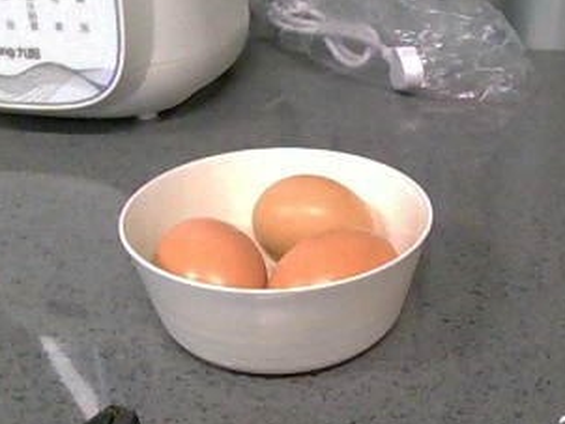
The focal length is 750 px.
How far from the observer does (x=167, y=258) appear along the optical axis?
0.275m

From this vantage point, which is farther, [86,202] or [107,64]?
[107,64]

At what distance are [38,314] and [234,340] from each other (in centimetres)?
10.3

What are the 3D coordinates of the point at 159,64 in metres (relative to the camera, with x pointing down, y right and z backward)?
(-0.091, -0.074, -0.479)

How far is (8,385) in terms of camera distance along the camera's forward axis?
0.277 m

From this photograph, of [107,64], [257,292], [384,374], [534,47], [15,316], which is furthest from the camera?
[534,47]

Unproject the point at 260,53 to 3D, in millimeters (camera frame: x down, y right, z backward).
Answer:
(-137, -17, -661)

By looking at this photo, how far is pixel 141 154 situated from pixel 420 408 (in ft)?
0.892

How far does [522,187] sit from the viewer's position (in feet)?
1.345

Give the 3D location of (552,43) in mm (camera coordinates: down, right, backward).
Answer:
(-158, 253, -684)

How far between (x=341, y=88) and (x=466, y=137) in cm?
12.6

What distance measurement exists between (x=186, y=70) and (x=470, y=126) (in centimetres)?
19.1

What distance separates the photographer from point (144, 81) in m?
0.480

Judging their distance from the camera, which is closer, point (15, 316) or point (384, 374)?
point (384, 374)

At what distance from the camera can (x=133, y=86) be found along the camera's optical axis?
0.477 m

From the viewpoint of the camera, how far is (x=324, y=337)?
10.08 inches

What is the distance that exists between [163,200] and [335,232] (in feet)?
0.250

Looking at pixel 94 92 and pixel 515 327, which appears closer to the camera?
pixel 515 327

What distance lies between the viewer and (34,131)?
50.6cm

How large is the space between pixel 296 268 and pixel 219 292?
3.3 cm

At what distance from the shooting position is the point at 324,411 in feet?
0.833

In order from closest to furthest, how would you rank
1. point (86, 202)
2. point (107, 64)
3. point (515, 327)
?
point (515, 327), point (86, 202), point (107, 64)

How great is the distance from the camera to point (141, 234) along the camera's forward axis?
0.951 feet
